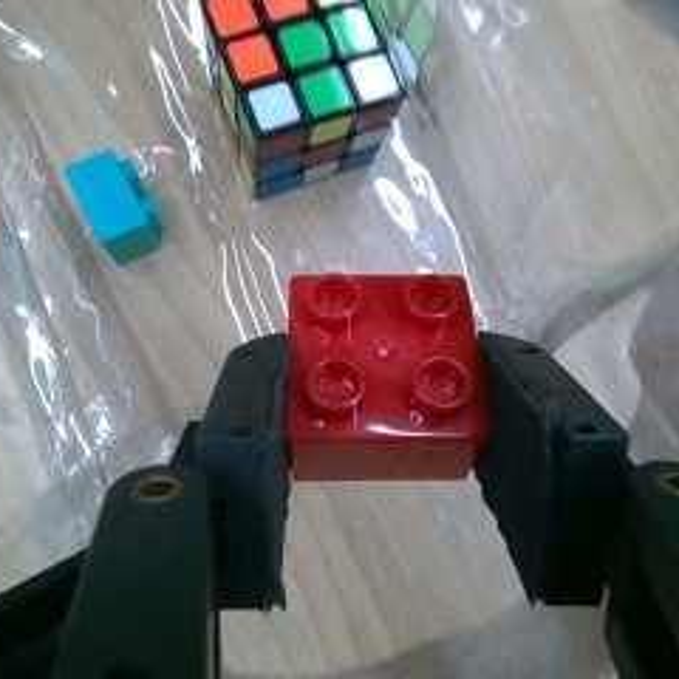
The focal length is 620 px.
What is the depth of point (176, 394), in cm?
24.5
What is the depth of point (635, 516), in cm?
6.6
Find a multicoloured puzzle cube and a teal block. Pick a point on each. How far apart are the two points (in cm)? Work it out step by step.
Multicoloured puzzle cube: at (312, 94), depth ≈ 20.8 cm
Teal block: at (103, 179), depth ≈ 22.2 cm
Difference across the image ≈ 8.0 cm
Depth difference = 22.2 - 20.8 = 1.4 cm
Straight-line distance = √(difference across the image² + depth difference²) = √(8.0² + 1.4²) = 8.1 cm
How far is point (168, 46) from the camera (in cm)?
26.4
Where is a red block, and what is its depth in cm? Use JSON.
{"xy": [386, 411], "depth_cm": 9.6}
